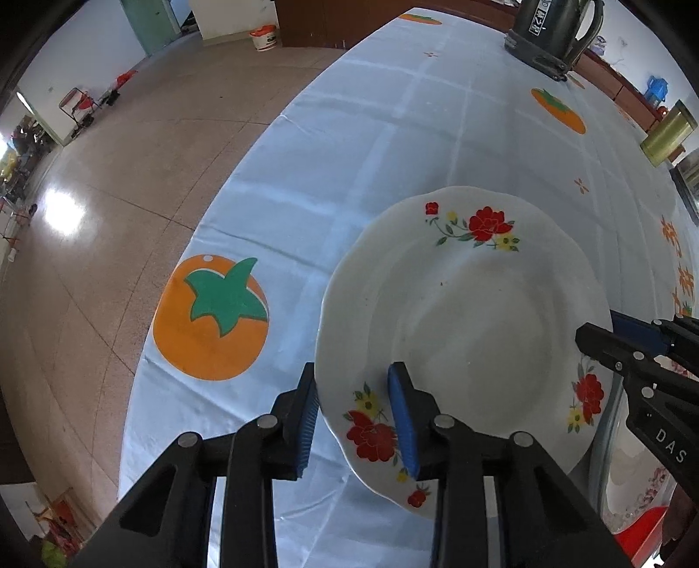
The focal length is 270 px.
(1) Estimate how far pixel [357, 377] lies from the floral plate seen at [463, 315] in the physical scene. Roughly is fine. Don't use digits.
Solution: seven centimetres
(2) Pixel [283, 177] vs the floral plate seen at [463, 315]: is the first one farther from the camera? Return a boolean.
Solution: true
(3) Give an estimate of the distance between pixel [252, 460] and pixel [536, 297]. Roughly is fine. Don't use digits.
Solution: seventeen centimetres
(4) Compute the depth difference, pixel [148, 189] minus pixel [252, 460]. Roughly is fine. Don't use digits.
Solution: one hundred fifteen centimetres
